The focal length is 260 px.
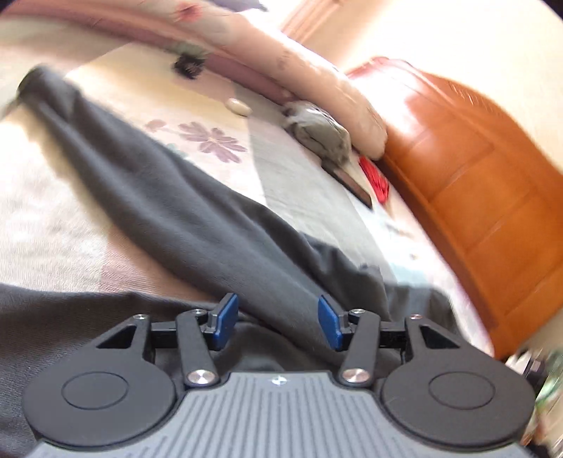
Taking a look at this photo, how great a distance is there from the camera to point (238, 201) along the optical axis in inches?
10.58

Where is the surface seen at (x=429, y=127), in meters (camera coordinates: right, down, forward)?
(0.678, -0.498, 0.968)

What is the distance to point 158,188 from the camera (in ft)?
0.690

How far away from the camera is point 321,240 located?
34.7 centimetres

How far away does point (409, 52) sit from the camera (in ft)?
4.147

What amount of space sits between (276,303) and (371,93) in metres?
1.508

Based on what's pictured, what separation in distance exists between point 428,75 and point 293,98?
0.952 m

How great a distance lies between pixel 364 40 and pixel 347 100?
150.0cm

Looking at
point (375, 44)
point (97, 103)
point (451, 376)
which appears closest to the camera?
point (451, 376)

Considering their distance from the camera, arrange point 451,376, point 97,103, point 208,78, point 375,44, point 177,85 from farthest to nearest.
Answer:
point 375,44 → point 208,78 → point 177,85 → point 97,103 → point 451,376

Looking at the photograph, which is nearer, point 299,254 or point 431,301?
point 299,254

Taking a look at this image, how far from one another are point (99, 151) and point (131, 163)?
0.039m

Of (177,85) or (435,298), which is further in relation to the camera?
(177,85)

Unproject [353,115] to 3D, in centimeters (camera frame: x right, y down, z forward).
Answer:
(26.9, -44.6, 85.7)

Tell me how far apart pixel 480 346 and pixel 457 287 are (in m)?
0.217

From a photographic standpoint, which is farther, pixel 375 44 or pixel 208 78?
pixel 375 44

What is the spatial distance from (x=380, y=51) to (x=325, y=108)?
1.304 meters

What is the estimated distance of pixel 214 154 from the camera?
0.344 meters

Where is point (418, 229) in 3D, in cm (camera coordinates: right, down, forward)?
(46.0, -2.8, 78.5)

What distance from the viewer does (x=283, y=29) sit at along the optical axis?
175.5cm

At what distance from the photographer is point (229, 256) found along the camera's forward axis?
20.3 cm

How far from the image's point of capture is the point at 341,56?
1.884 m

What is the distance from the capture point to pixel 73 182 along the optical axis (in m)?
0.170
